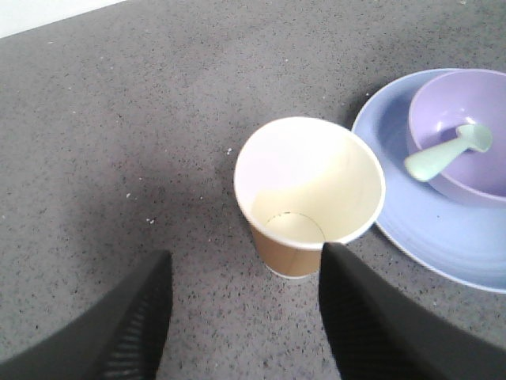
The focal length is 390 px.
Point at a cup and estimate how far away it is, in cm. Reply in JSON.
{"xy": [310, 180], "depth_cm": 28.9}
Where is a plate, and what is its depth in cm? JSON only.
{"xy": [455, 239], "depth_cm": 32.4}
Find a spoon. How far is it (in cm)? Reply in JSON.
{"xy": [428, 162], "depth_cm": 28.9}
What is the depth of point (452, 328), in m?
0.075
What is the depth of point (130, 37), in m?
0.479
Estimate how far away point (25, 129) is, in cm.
41.9
